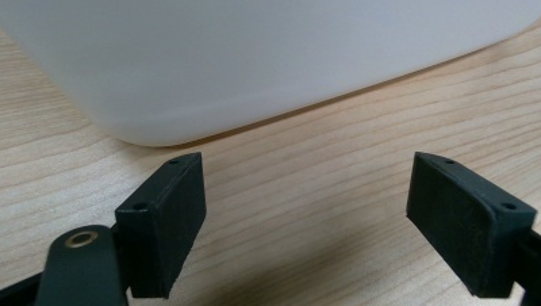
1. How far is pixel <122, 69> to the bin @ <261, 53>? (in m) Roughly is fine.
Just about 0.04 metres.
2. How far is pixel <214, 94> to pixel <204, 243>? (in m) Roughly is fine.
Just about 0.06 metres.
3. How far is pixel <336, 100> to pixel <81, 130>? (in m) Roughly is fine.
Just about 0.12 metres.
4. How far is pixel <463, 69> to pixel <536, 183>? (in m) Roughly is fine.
Just about 0.07 metres.
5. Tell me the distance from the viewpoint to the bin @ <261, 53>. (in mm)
Approximately 89 millimetres.
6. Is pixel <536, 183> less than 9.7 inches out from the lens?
Yes.
